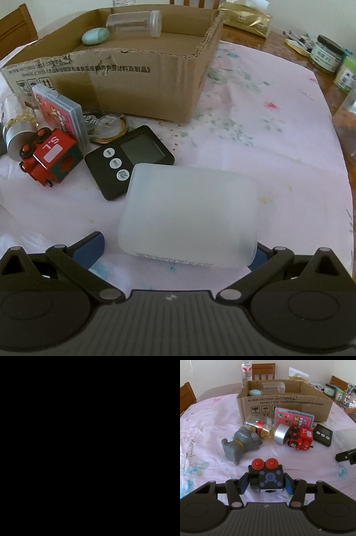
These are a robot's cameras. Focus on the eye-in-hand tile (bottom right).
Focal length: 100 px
(1) Calculate the distance from the pale blue oval case at (255, 393) to the pink card case at (294, 418).
Solution: Around 8.5 inches.
(2) How far does the red toy train at (303, 437) lie from the point of view of this shot?
Solution: Its depth is about 7.5 inches.
(3) Answer this for the image: the point at (314, 491) closer to the camera than the pink card case at (294, 418)? Return a boolean.
Solution: true
(4) Work out whether the black timer at (322, 435) or the pale blue oval case at (255, 393) is the more distant one.
Solution: The pale blue oval case is farther.
(5) What's the range from the camera to the cardboard box at (283, 400)?
Solution: Around 8.3 inches.
(6) How far is it from the cardboard box at (283, 400) over to the black timer at (322, 435)?
Solution: Roughly 5.0 inches.
